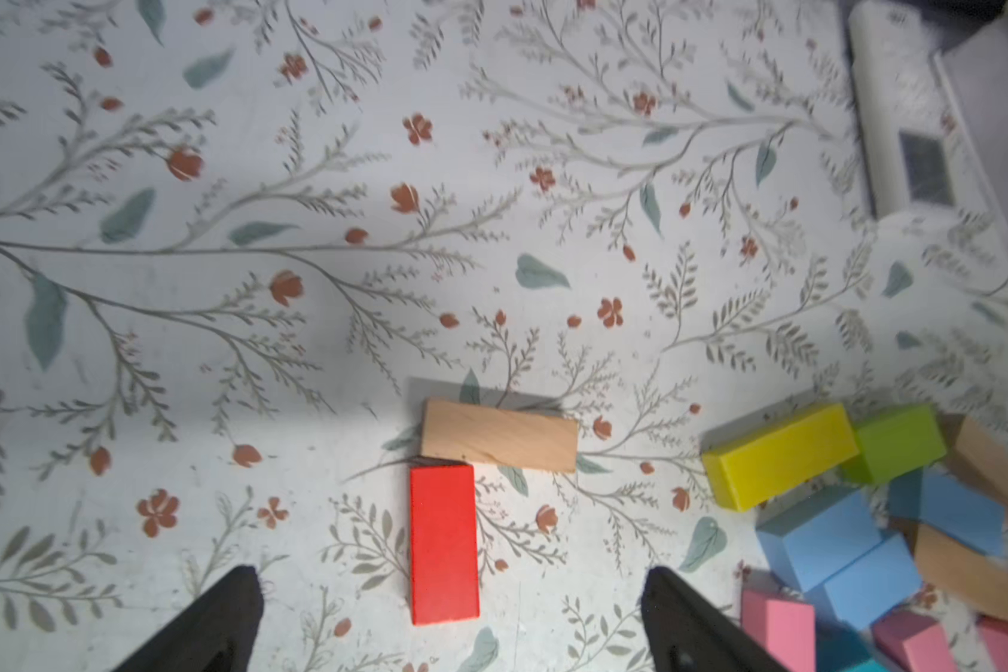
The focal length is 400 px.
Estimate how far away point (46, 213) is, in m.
0.179
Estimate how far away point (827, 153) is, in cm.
27.7
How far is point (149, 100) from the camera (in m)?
0.195
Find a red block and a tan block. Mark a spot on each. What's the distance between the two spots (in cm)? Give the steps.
Red block: at (444, 543), depth ~ 17.5 cm
Tan block: at (499, 443), depth ~ 18.7 cm
Offset in the image plane ~ 4.6 cm
Depth offset = 18.7 - 17.5 = 1.2 cm
Distance = sqrt(offset in the image plane**2 + depth offset**2) = sqrt(4.6**2 + 1.2**2) = 4.8 cm
